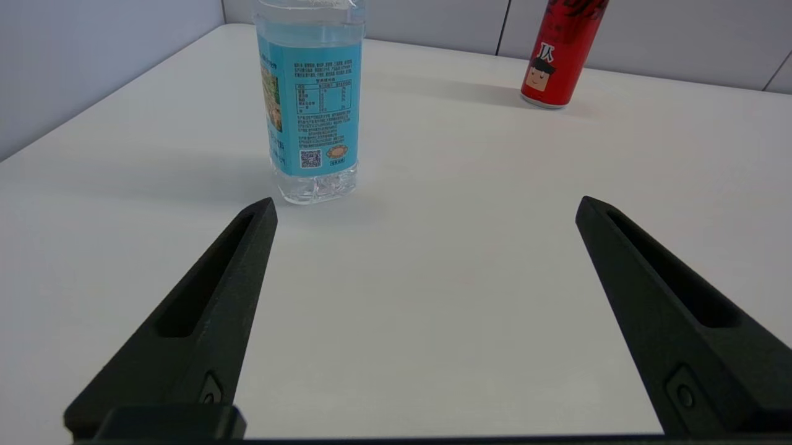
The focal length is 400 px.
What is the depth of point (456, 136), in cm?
38.2
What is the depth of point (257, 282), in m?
0.102
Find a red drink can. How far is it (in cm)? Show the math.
Position in the image: (559, 72)
Opposite edges: (536, 38), (586, 58)
Size in the image = √((586 - 536)² + (58 - 38)²) = 54 px
Real size ≈ 5.6 cm
Distance = focal length · real size / size in the image = 400 · 5.6 / 54 = 41.5 cm
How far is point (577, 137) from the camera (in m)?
0.408
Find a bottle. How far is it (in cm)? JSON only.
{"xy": [309, 29], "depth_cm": 21.0}
